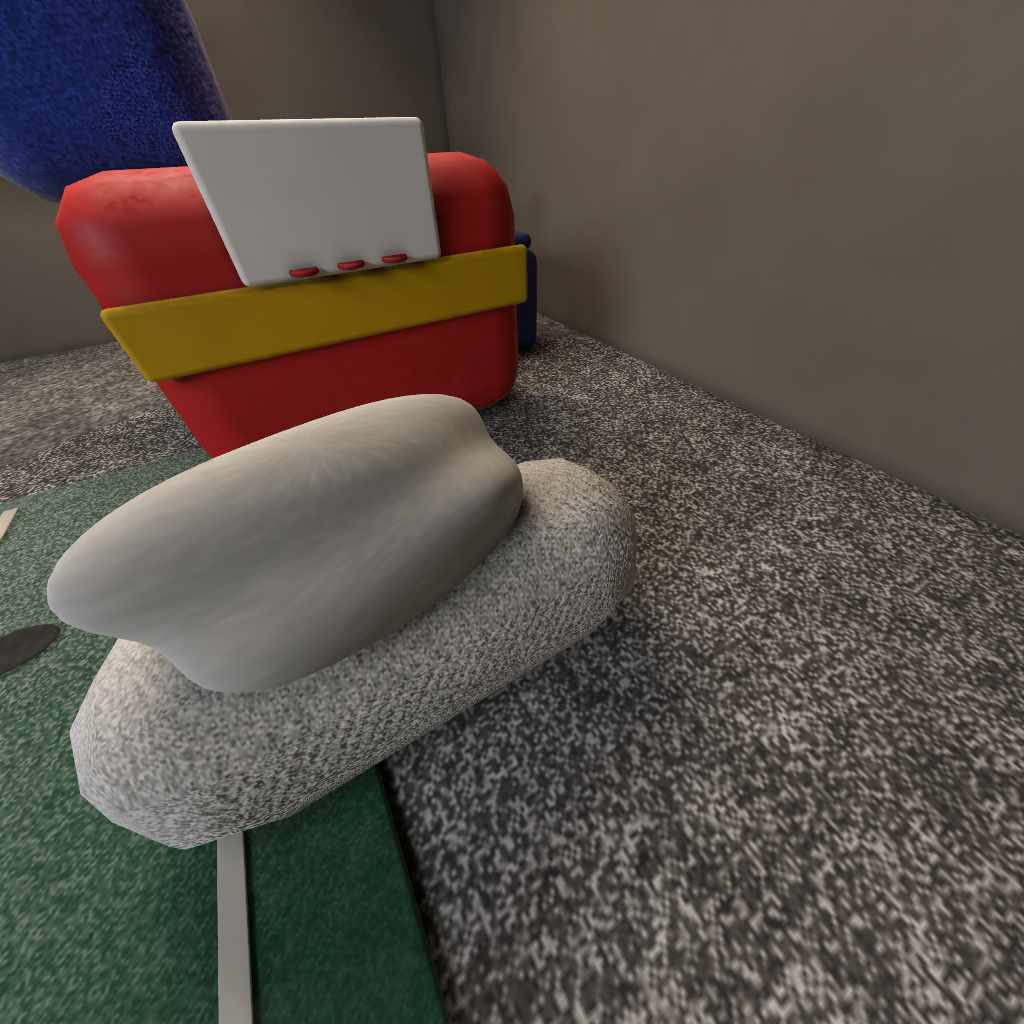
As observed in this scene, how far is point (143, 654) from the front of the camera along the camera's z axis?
1.171ft

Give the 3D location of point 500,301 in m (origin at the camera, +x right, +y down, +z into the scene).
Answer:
(-0.030, -0.542, 0.979)

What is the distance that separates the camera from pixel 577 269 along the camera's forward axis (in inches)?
63.19

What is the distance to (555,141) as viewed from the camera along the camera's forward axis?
145.4 centimetres

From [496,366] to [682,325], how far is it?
0.678 metres

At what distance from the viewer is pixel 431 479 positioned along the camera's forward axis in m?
0.372

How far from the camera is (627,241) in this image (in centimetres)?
134.5

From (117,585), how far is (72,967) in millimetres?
491

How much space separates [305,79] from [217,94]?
119.5cm

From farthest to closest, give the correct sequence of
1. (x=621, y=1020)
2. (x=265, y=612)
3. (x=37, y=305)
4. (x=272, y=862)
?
1. (x=37, y=305)
2. (x=272, y=862)
3. (x=621, y=1020)
4. (x=265, y=612)

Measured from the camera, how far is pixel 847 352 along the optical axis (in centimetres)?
92.8

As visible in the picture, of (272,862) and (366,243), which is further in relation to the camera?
(366,243)

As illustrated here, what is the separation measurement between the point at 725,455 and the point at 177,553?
112.9 centimetres

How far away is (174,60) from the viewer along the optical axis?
842 millimetres

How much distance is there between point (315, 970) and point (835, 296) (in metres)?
1.483

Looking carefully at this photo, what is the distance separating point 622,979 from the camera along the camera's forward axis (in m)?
0.393

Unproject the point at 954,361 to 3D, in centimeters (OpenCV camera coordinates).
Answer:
(91.0, -31.0, 78.3)

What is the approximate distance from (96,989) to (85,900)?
0.300 feet

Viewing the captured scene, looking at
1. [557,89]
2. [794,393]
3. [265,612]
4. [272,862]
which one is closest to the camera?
[265,612]

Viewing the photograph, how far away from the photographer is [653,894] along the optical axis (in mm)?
436

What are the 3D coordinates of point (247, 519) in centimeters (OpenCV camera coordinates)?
(-20.5, 0.6, 29.5)

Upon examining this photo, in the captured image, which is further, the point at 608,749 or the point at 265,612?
the point at 608,749

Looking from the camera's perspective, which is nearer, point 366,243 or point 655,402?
point 366,243
